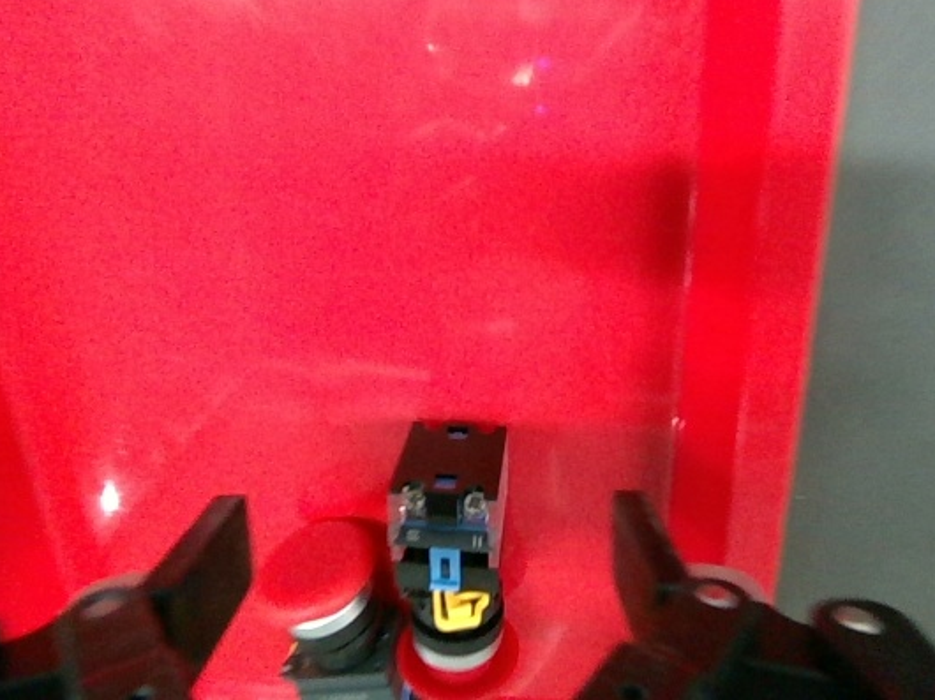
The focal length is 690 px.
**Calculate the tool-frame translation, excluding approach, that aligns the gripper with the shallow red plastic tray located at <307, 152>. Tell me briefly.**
You'd move 1.4 inches left and 3.8 inches up.

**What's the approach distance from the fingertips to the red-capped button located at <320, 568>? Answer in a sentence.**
The remaining forward travel before the fingers are even with the red-capped button located at <320, 568> is 1.9 inches.

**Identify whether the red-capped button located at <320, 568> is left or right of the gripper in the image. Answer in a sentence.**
In the photo, the red-capped button located at <320, 568> is found to the left of the gripper.

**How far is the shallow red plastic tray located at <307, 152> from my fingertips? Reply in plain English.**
Straight-line range from the fingertips to the shallow red plastic tray: 4.2 inches.

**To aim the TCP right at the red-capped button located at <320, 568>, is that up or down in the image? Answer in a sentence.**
For the fingers to point right at the red-capped button located at <320, 568>, the wrist-cam view says move down.

